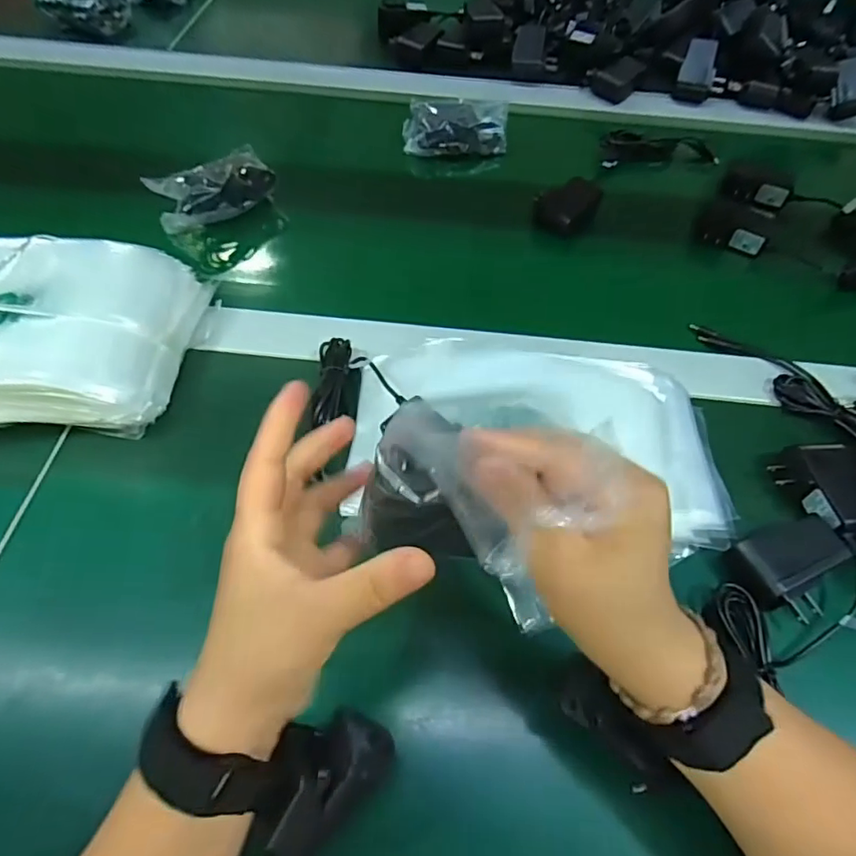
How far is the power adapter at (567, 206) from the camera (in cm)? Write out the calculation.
Edges: (533, 205), (600, 205)
True size ≈ 7.3 cm
Size in the image = 600 - 533 = 67 px
Focal length ≈ 540 px
Depth = focal length * true size / size in the image = 540 * 7.3 / 67 = 58.8 cm
